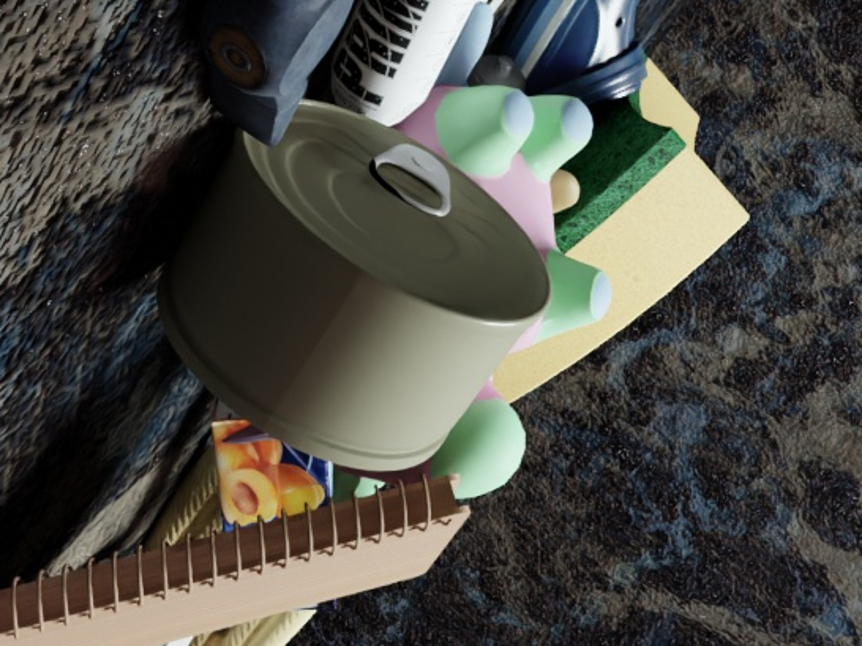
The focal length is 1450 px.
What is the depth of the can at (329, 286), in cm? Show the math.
Edge pixels: (202, 204), (488, 378)
Physical span ≈ 12.3 cm
Apparent span = √((488 − 202)² + (378 − 204)²) = 335 px
Depth = focal length × physical span / apparent span = 1450 × 12.3 / 335 = 53.2 cm
